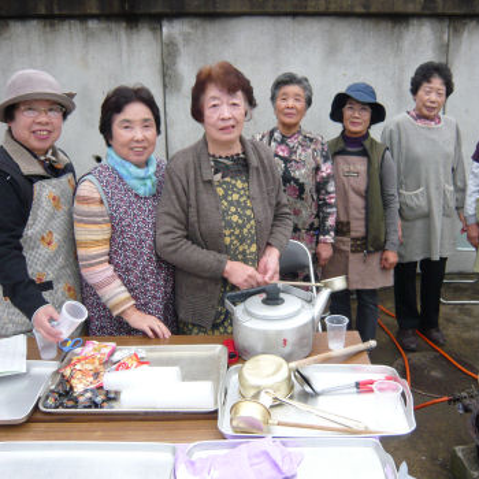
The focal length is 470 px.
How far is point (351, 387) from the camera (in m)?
1.596
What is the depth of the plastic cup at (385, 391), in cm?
159.5
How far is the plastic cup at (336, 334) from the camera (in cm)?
185.9
